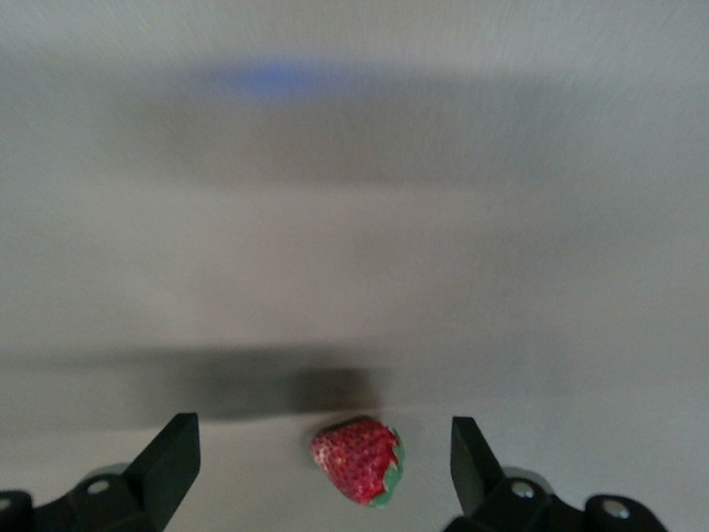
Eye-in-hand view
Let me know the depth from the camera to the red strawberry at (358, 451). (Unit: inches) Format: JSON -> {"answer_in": 6.5}
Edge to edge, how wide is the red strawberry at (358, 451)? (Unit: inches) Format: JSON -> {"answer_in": 1.4}
